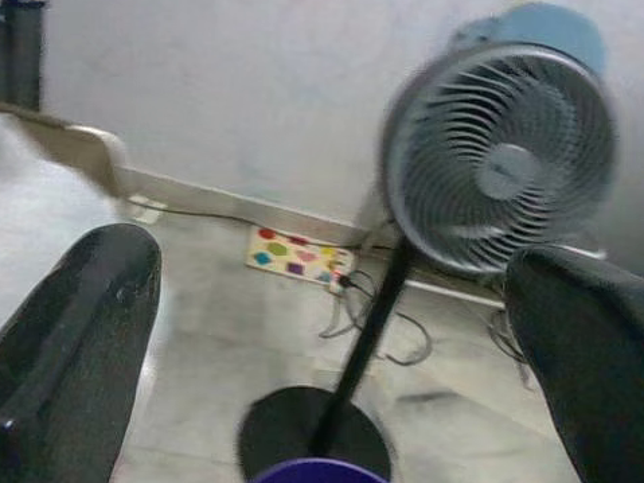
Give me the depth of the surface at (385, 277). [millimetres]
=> ~779 millimetres
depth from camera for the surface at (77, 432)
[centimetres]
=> ~6.5 centimetres
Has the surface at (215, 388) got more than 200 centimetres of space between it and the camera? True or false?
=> False
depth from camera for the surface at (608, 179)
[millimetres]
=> ~596 millimetres
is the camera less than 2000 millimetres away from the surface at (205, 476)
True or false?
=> True
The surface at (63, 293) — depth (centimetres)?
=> ~6.9 centimetres
